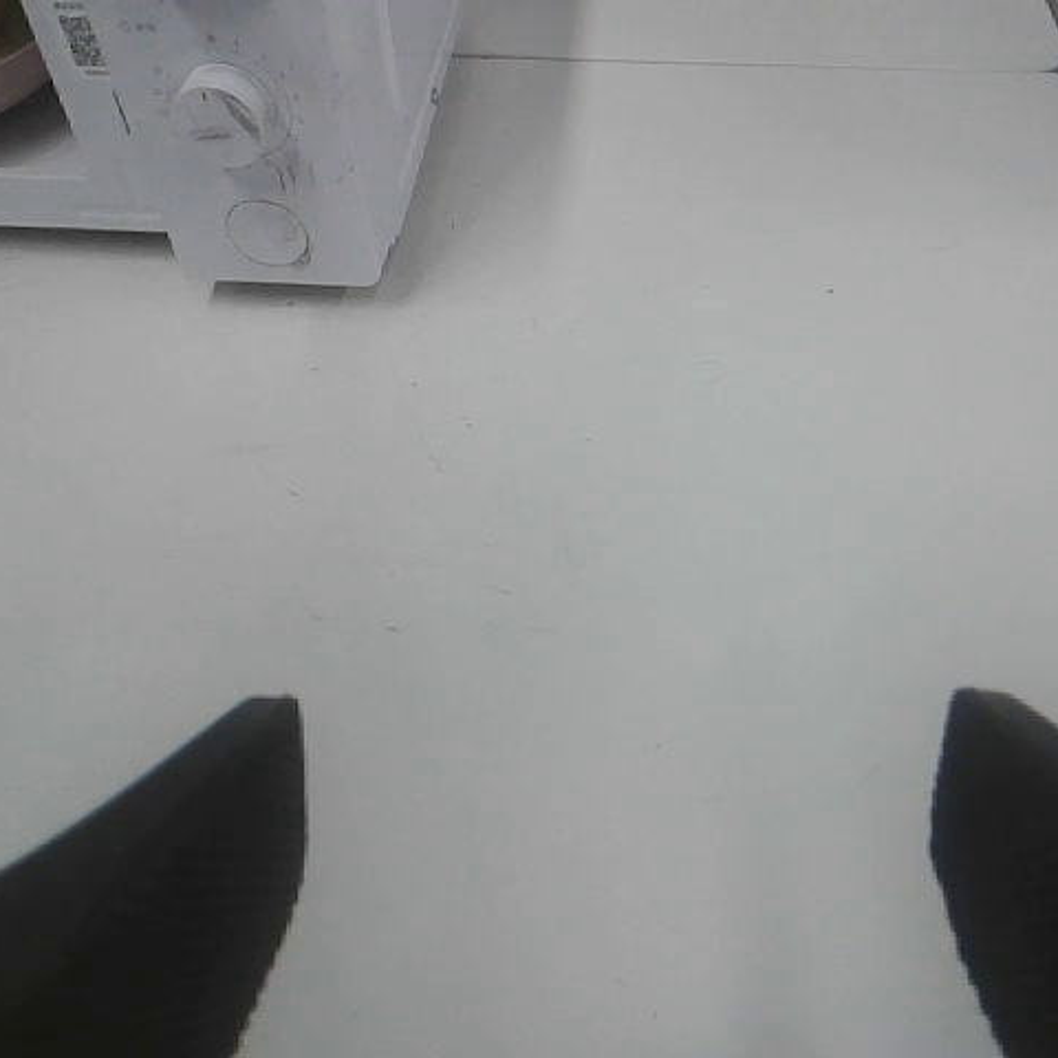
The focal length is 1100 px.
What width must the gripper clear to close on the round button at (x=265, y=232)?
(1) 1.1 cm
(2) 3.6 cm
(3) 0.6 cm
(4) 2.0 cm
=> 2
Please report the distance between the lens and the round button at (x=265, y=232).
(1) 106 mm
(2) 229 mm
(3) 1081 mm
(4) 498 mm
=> 4
